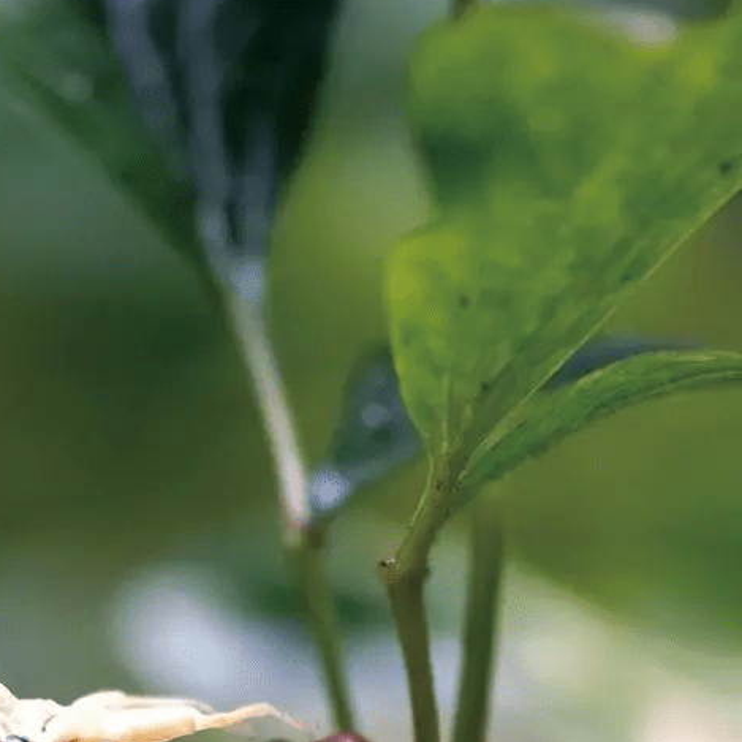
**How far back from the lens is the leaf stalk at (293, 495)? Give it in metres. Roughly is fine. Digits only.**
0.16

